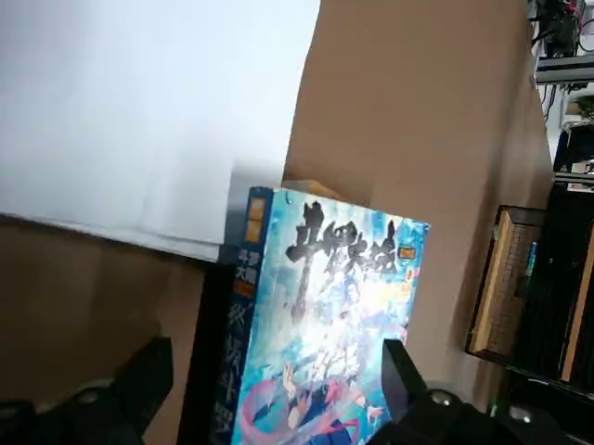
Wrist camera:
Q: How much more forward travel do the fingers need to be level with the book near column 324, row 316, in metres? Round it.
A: About 0.02 metres along the axis.
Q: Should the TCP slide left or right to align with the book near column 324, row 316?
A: Hmm, right.
